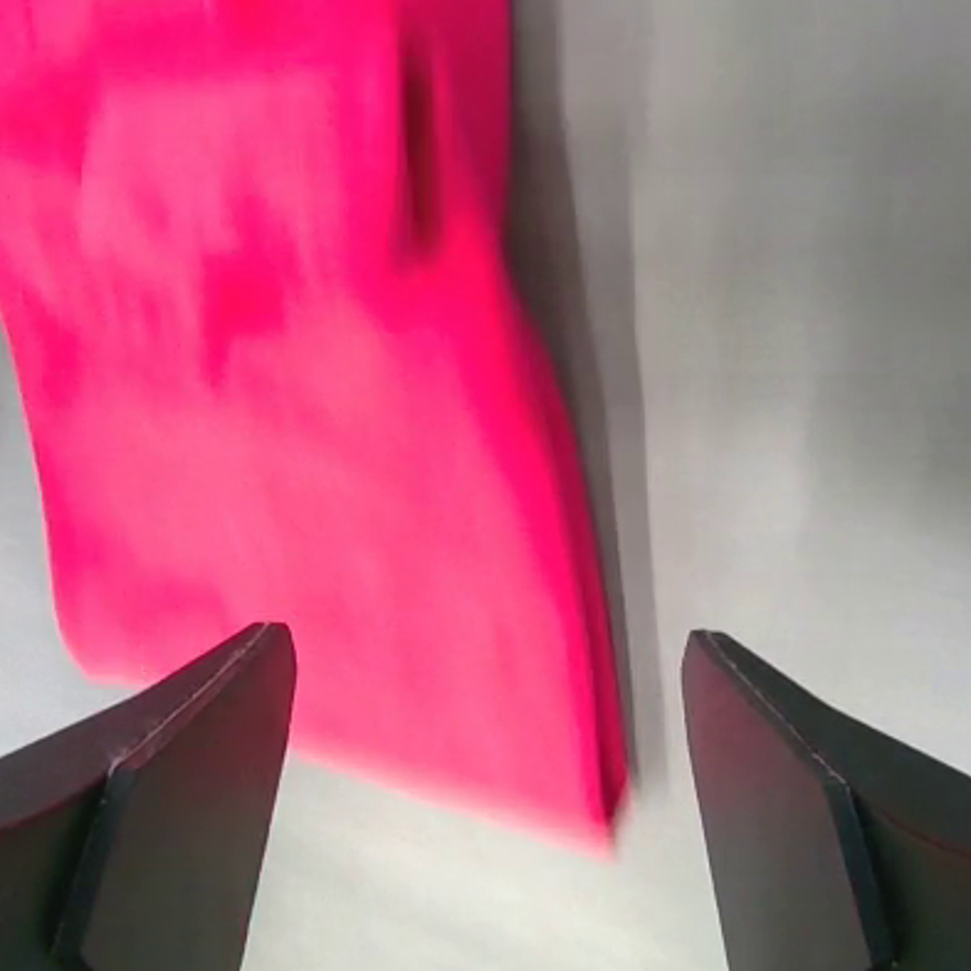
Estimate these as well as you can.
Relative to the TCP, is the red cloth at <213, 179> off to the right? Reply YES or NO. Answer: NO
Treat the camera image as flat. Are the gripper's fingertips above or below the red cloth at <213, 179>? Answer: below
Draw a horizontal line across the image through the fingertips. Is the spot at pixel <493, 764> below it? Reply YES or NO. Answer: YES
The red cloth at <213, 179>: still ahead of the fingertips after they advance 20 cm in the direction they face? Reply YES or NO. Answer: NO
